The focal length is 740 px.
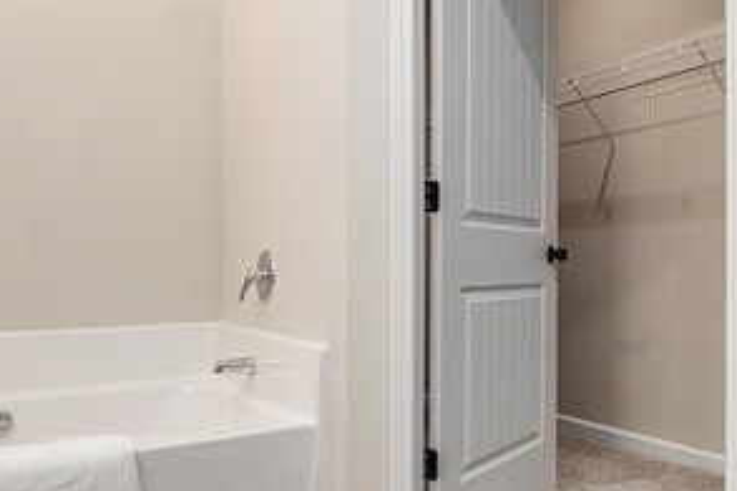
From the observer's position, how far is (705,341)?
2.98m

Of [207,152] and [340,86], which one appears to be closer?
[340,86]

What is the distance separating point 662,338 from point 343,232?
1.87m

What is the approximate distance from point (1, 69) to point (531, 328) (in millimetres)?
1951

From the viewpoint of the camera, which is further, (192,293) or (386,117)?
(192,293)

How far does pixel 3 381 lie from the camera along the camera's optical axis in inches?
104

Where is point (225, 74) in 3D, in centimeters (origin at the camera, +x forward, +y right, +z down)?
(296, -52, -65)

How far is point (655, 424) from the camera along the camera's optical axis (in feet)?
10.6

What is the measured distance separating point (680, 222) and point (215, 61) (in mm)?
2041

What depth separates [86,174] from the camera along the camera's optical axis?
2.79 m

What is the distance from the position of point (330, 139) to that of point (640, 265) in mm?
1877

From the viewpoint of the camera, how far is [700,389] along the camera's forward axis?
3.01 meters

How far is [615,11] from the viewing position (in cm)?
352

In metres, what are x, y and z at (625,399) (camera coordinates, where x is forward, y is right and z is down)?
(3.41, 1.23, 0.74)

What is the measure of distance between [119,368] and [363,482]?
1.20 m

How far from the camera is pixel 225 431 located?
202 cm

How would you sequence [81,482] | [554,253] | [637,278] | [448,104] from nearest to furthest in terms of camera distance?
[81,482] → [448,104] → [554,253] → [637,278]

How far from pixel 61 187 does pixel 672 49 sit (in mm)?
2502

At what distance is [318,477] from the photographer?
2081mm

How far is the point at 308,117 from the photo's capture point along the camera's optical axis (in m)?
2.25

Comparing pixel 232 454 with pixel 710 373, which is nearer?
pixel 232 454

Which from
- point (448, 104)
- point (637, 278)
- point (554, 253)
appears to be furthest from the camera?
point (637, 278)

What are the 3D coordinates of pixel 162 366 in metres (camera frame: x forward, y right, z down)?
(2.88, -0.73, 0.45)
